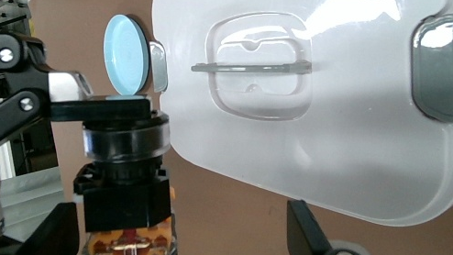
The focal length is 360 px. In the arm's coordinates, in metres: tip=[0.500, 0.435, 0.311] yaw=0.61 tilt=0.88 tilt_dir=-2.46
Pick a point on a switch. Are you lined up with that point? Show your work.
Switch: pixel (126, 202)
Going straight down, the gripper lands at: (182, 207)
Gap right in the picture ≈ 0.001 m
Gap up in the picture ≈ 0.014 m
Picture right, in the arm's axes = (cos(yaw), sin(yaw)) = (cos(0.61), sin(0.61)) = (0.820, 0.573)
Picture up, in the arm's axes = (-sin(yaw), cos(yaw)) = (-0.573, 0.820)
Move = gap right · picture right + gap up · picture up = 0.001 · (0.820, 0.573) + 0.014 · (-0.573, 0.820) = (-0.007, 0.012) m
Target = tip + move = (0.500, 0.435) + (-0.007, 0.012) = (0.493, 0.447) m
Distance to move = √((-0.007)² + 0.012²) = 0.014 m
Lined up (within 0.02 m)? 0.014 < 0.02, so yes
